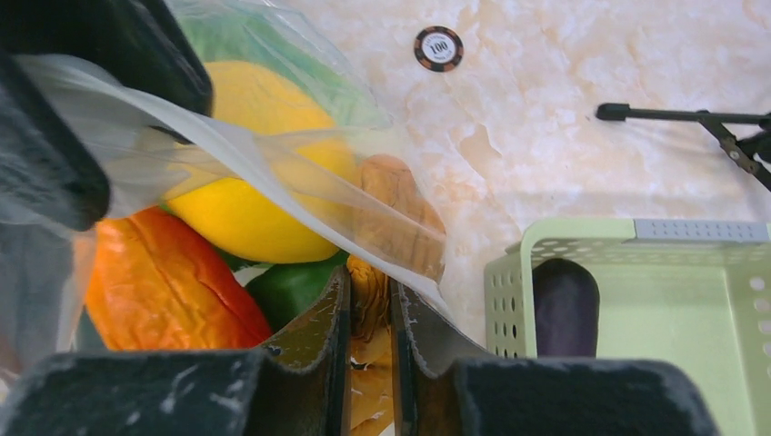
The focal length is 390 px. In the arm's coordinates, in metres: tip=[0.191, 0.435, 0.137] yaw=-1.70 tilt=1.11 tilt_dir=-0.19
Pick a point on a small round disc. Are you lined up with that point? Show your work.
Small round disc: pixel (437, 41)
Spot straight below the gripper: (375, 274)
Offset right in the image ≈ 0.059 m
Offset up in the image ≈ 0.196 m
Image right, in the arm's axes = (cos(yaw), sin(yaw)) = (cos(-1.70), sin(-1.70)) = (-0.129, -0.992)
Image up, in the arm's axes = (-sin(yaw), cos(yaw)) = (0.992, -0.129)
Move = offset right × image right + offset up × image up = 0.059 × (-0.129, -0.992) + 0.196 × (0.992, -0.129) = (0.187, -0.084) m
Goal = tip + move = (0.191, 0.435) + (0.187, -0.084) = (0.378, 0.351) m
Length of the move = √(0.187² + (-0.084)²) = 0.205 m
Lined up (within 0.02 m)? 0.205 ≥ 0.02, so no
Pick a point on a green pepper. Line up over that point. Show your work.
Green pepper: pixel (285, 290)
Spot straight below the gripper: (375, 274)
Offset right in the image ≈ -0.033 m
Offset up in the image ≈ -0.006 m
Image right, in the arm's axes = (cos(yaw), sin(yaw)) = (cos(-1.70), sin(-1.70)) = (-0.129, -0.992)
Image up, in the arm's axes = (-sin(yaw), cos(yaw)) = (0.992, -0.129)
Move = offset right × image right + offset up × image up = -0.033 × (-0.129, -0.992) + (-0.006) × (0.992, -0.129) = (-0.002, 0.034) m
Goal = tip + move = (0.191, 0.435) + (-0.002, 0.034) = (0.189, 0.469) m
Length of the move = √((-0.002)² + 0.034²) = 0.034 m
Lined up before the move (within 0.02 m)? 0.034 ≥ 0.02, so no
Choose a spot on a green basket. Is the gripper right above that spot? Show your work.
Green basket: pixel (681, 272)
Spot straight below the gripper: (375, 274)
Offset right in the image ≈ 0.244 m
Offset up in the image ≈ 0.018 m
Image right, in the arm's axes = (cos(yaw), sin(yaw)) = (cos(-1.70), sin(-1.70)) = (-0.129, -0.992)
Image up, in the arm's axes = (-sin(yaw), cos(yaw)) = (0.992, -0.129)
Move = offset right × image right + offset up × image up = 0.244 × (-0.129, -0.992) + 0.018 × (0.992, -0.129) = (-0.014, -0.244) m
Goal = tip + move = (0.191, 0.435) + (-0.014, -0.244) = (0.177, 0.191) m
Length of the move = √((-0.014)² + (-0.244)²) = 0.244 m
Lined up (within 0.02 m)? 0.244 ≥ 0.02, so no
